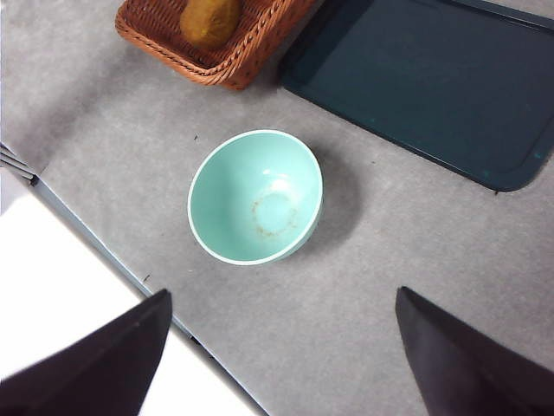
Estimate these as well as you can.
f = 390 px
Could a small rightward step, from the camera's view, help line the gripper up with the golden fruit at x=209, y=19?
A) no B) yes
Answer: A
Sliding the flat black tray at x=424, y=87 straight sideways out of the frame, which way is the shorter trip, left or right?
A) left B) right
Answer: B
